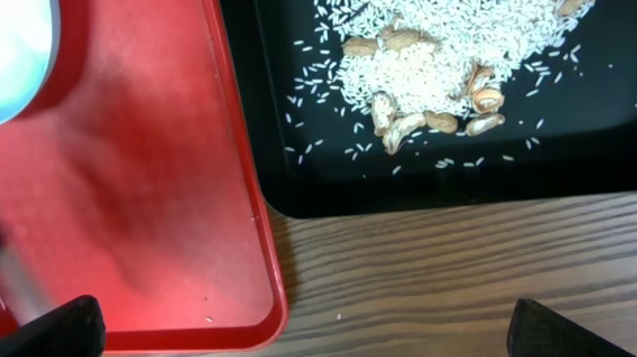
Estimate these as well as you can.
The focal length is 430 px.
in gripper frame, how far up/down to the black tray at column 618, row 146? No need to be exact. Down 28 millimetres.
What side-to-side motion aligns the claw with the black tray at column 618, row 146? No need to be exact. Right 193 millimetres.
